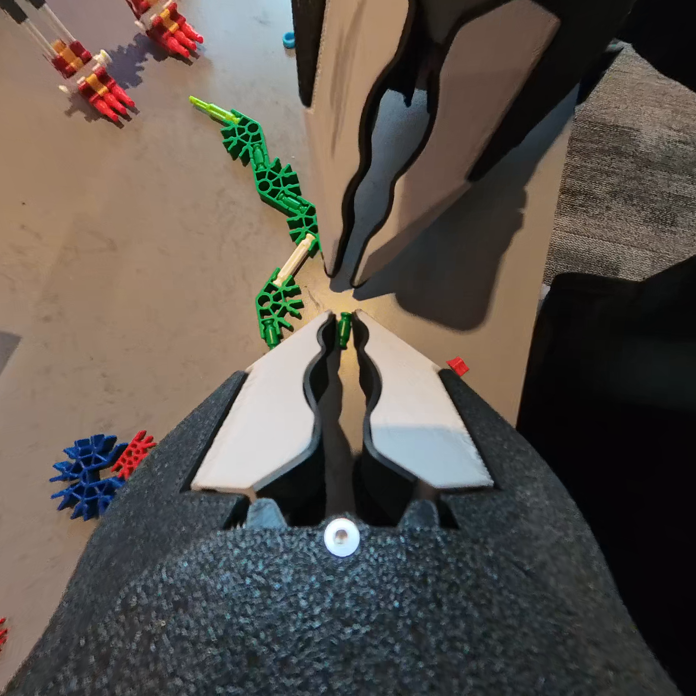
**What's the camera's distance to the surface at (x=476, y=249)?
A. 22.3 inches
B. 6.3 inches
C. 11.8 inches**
B

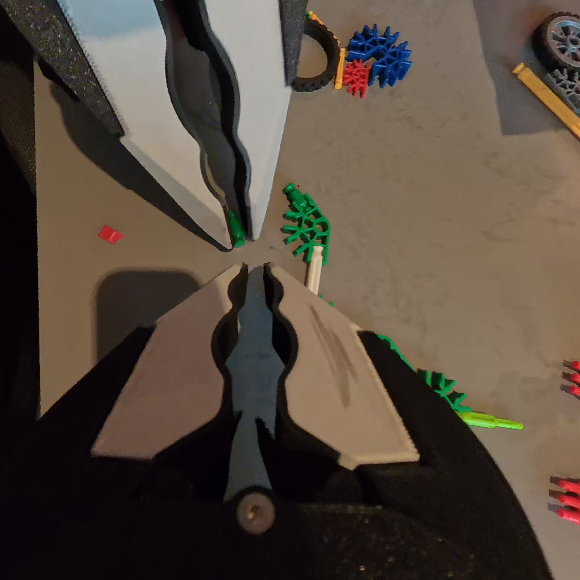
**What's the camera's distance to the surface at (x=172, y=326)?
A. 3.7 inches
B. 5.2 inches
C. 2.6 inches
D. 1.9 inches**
A

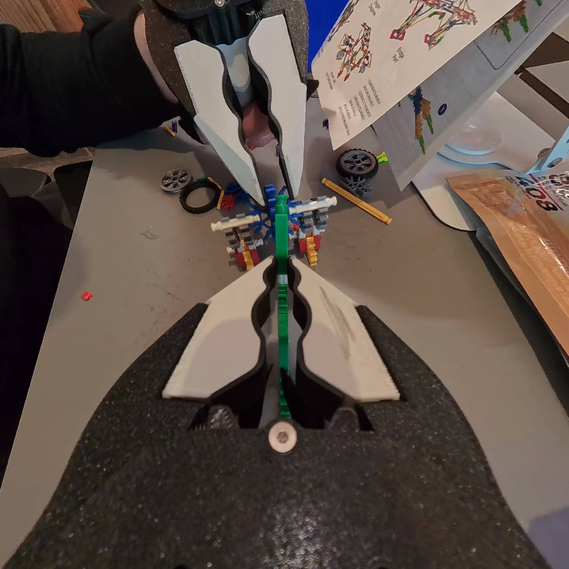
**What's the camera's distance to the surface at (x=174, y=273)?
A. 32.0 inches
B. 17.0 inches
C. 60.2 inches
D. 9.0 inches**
D

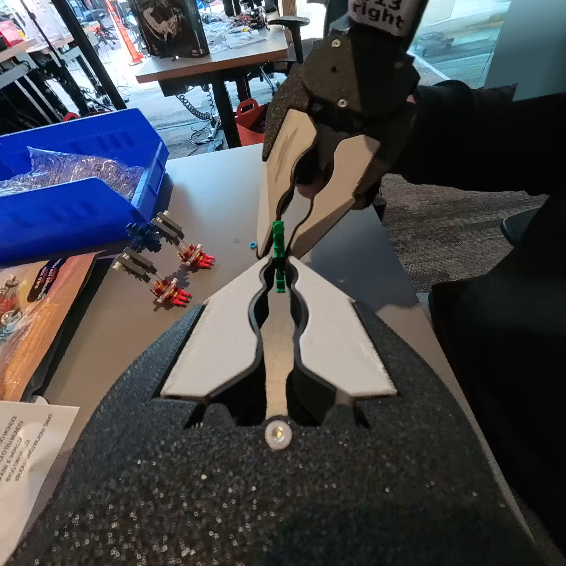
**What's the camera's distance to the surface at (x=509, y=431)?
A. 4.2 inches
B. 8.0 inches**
B

